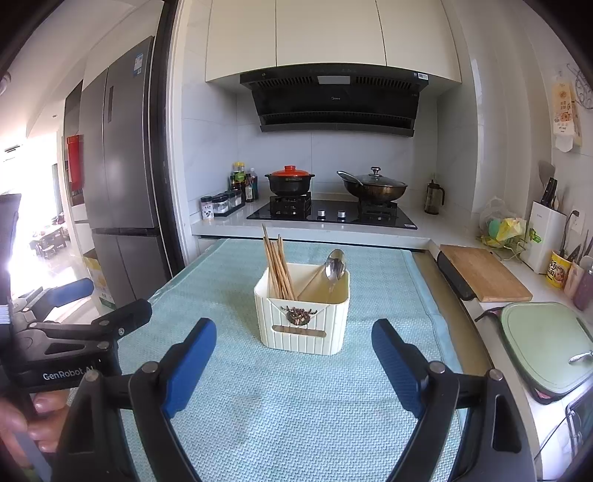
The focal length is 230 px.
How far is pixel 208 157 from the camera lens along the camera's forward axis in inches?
40.74

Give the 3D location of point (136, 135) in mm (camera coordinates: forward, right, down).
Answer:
(775, -740, -573)

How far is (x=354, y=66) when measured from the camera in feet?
2.326

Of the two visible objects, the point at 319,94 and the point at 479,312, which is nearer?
the point at 479,312

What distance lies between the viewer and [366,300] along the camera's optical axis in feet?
1.791

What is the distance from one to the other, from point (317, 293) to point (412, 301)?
273 mm

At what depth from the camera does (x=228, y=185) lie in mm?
1281

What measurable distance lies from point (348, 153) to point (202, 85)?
2.954 feet

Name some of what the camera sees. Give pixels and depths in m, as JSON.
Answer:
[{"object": "teal mat", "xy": [259, 408], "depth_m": 0.291}]

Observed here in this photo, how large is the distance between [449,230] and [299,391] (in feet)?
3.016

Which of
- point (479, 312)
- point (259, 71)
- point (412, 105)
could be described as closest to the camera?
point (479, 312)

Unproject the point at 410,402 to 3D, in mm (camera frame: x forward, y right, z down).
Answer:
(69, 47, 58)

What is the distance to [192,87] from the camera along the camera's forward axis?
767mm

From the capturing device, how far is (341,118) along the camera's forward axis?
3.441 ft

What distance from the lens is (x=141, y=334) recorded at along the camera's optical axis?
426 millimetres

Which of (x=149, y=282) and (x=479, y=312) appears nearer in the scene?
(x=479, y=312)

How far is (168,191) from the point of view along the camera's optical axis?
84.4 cm

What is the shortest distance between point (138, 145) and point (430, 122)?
1.581m
